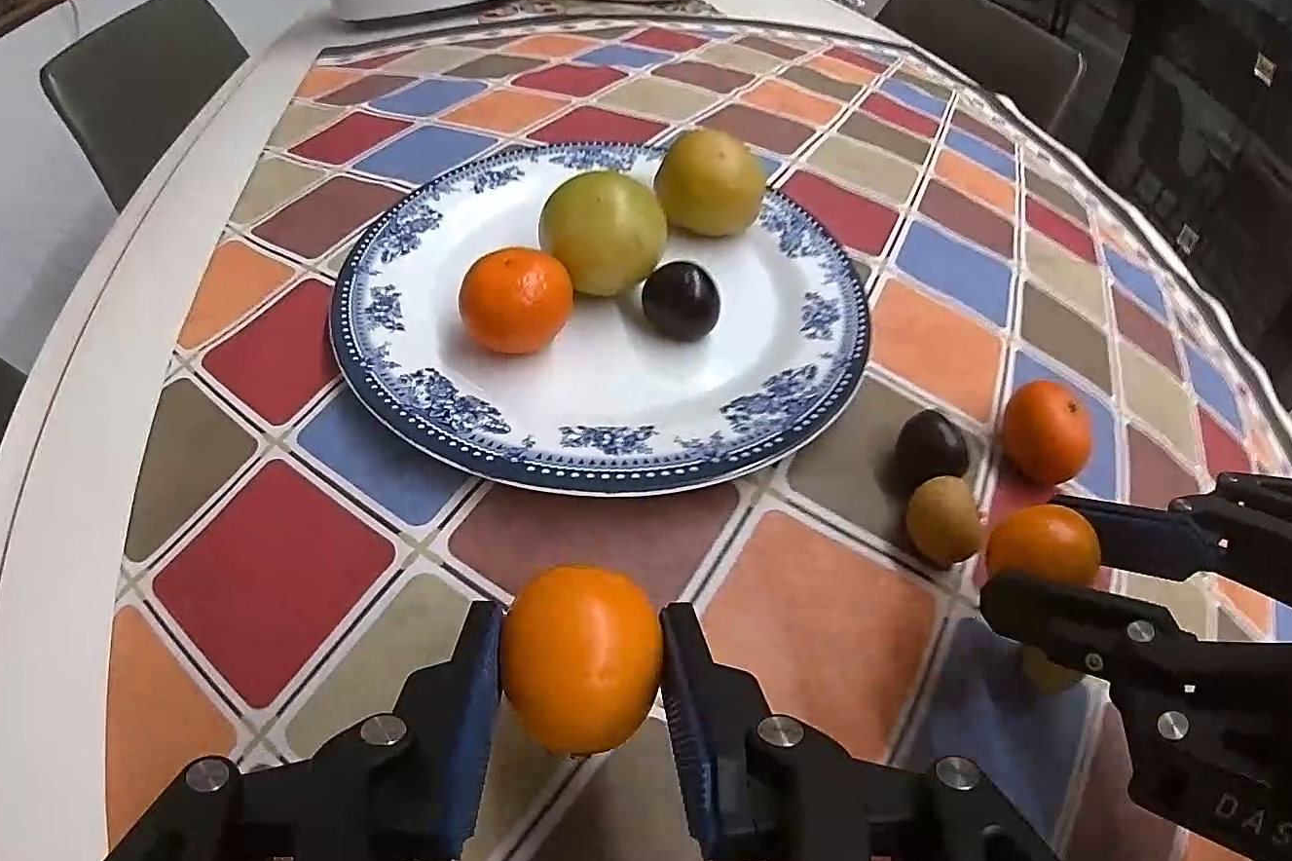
Tell me how wide the small dark plum seen at (682, 305) is. [cm] A rough figure will do. Say it as you would aloud.
Answer: Three centimetres.
Work out how far the small dark plum seen at (682, 305) is from the camera's viewpoint. [cm] A rough figure will do. Say it as you would aloud.
Answer: Twenty-one centimetres.
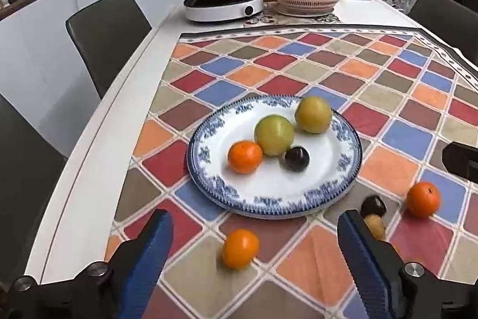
Tell me how wide the orange seen at (244, 155) is. [cm] A rough figure will do. Say it as you would aloud.
Answer: Four centimetres.
Work out how far the pink basket seen at (305, 0) is from the camera's viewpoint. [cm] A rough figure will do. Say it as you would aloud.
Answer: Seventy-one centimetres.
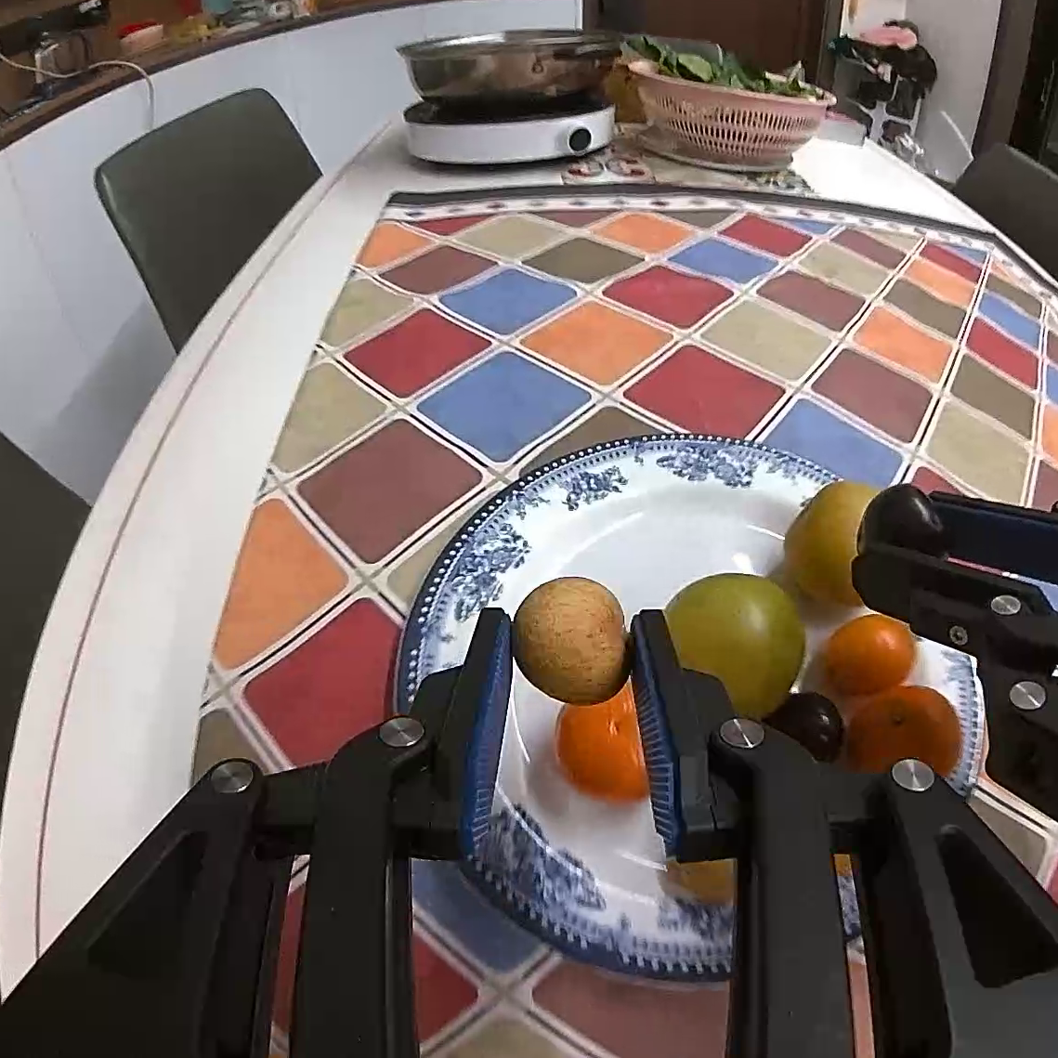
Tell me how wide the tan speckled round fruit seen at (568, 623) is. [cm] A rough figure will do. Say it as you would aloud.
Answer: Two centimetres.
Work out how far the tan speckled round fruit seen at (568, 623) is from the camera's viewpoint. [cm] A rough figure will do. Say it as you would aloud.
Answer: Eleven centimetres.
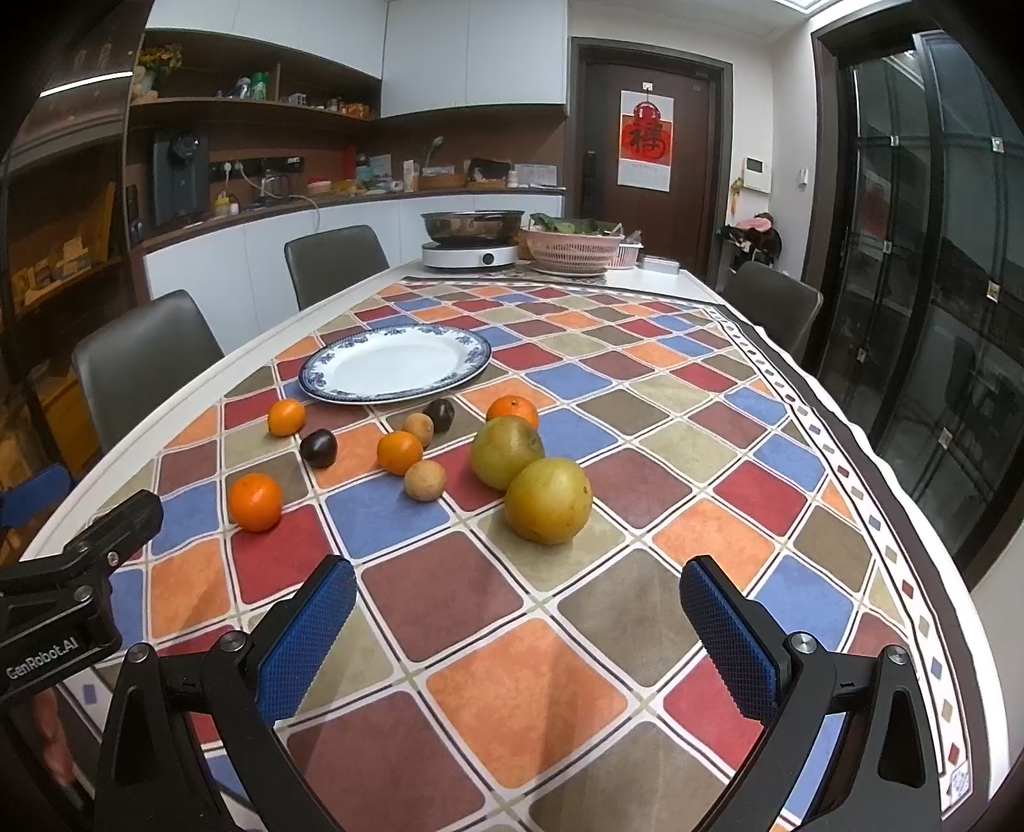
Tell me how wide the larger yellow-green fruit seen at (549, 501) is. [cm] A rough figure will do. Say it as you would aloud.
Answer: Five centimetres.
Work out how far the larger yellow-green fruit seen at (549, 501) is from the camera's viewpoint. [cm] A rough figure will do. Say it as you would aloud.
Answer: Twenty centimetres.
